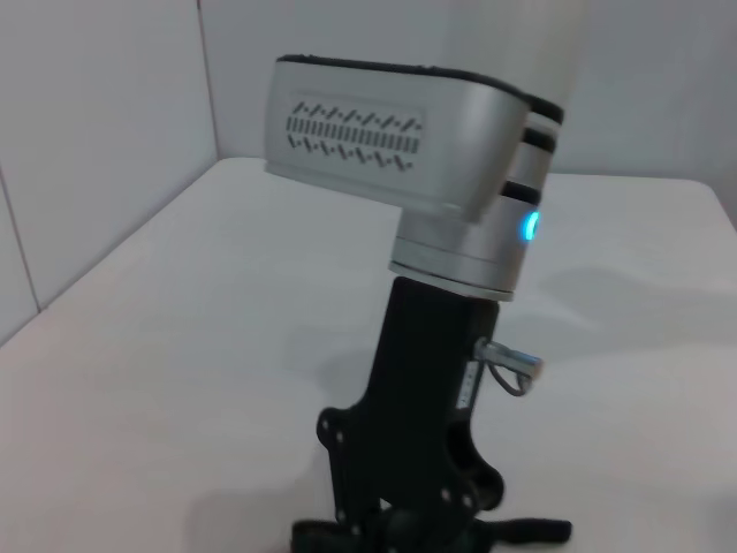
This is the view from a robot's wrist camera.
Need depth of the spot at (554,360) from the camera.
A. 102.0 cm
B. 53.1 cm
B. 53.1 cm
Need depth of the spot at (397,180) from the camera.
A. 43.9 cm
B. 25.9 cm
B. 25.9 cm
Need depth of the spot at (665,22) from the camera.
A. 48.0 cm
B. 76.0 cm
B. 76.0 cm
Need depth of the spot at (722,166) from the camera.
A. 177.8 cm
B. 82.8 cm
B. 82.8 cm
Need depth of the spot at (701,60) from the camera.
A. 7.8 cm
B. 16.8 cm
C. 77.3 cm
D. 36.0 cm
C. 77.3 cm
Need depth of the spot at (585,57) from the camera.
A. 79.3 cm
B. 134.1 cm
A. 79.3 cm
